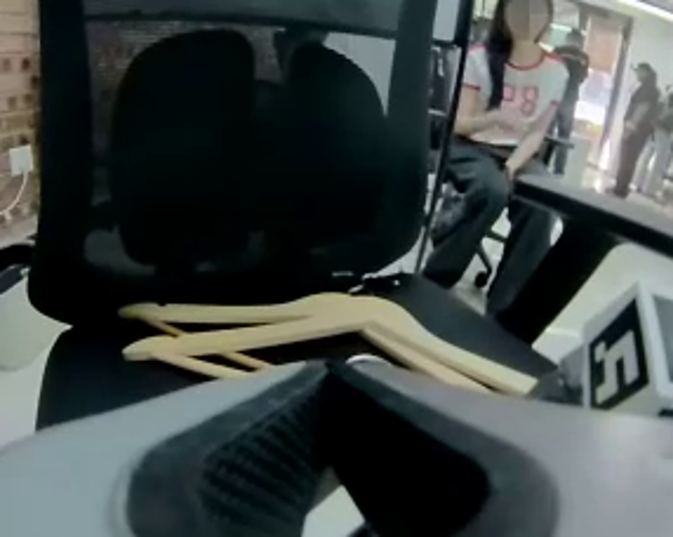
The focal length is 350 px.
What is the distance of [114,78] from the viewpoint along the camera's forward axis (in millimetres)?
237

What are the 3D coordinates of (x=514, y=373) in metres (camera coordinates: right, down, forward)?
(0.177, 0.110, 0.343)

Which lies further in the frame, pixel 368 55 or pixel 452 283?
pixel 452 283

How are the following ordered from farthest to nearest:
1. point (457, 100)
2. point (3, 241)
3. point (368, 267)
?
point (3, 241) > point (457, 100) > point (368, 267)

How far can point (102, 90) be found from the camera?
0.236m

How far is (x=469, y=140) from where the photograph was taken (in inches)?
45.60

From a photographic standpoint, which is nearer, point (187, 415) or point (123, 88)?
point (187, 415)

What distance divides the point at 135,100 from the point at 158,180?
3.01 inches

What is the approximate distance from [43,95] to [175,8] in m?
0.138

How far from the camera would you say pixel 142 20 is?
0.741 feet

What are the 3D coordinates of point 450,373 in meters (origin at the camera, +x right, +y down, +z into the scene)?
(0.113, 0.106, 0.351)

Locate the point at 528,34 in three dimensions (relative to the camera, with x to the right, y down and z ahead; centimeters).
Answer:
(68.2, -76.7, 96.5)

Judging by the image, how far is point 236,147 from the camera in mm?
323

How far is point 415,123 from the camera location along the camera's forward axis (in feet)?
1.383

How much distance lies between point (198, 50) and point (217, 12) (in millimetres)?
41

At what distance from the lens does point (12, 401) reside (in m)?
0.598

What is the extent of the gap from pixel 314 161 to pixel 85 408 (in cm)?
31.8

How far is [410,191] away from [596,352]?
0.313m

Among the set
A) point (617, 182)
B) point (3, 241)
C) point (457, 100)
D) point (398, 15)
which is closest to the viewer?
point (398, 15)

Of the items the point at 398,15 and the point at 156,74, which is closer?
the point at 156,74

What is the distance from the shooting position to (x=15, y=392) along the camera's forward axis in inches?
24.20

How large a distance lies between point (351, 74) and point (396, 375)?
1.147 feet

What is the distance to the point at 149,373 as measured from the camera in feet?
0.934
